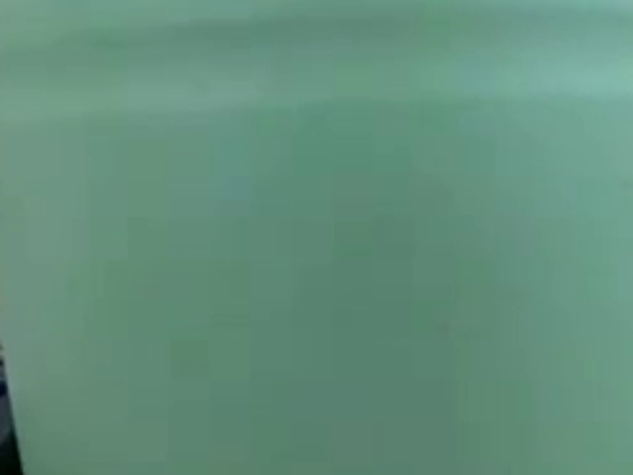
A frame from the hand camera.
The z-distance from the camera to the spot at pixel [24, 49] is 62mm.
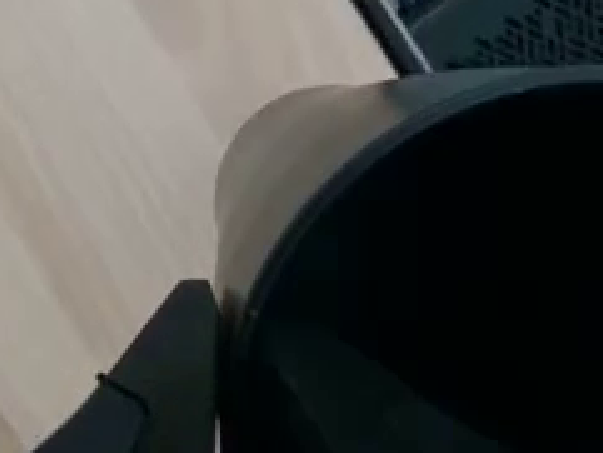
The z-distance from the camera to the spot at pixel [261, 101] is 302mm.
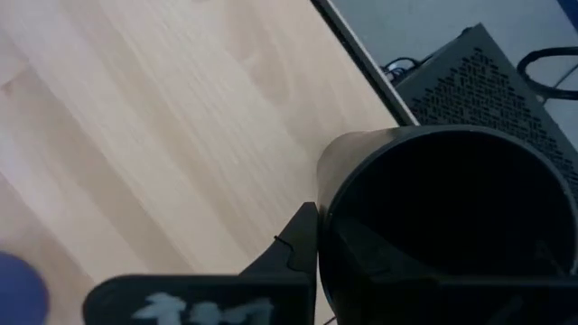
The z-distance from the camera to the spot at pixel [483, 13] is 1094mm.
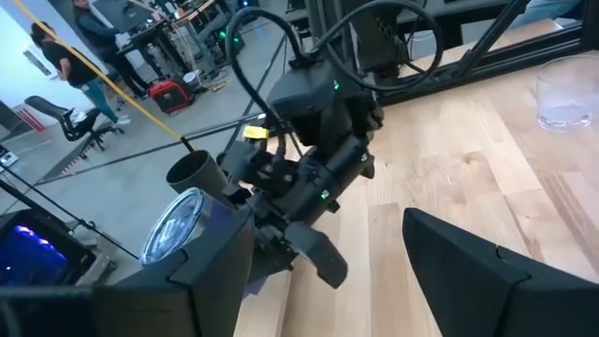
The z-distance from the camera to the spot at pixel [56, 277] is 1864mm.
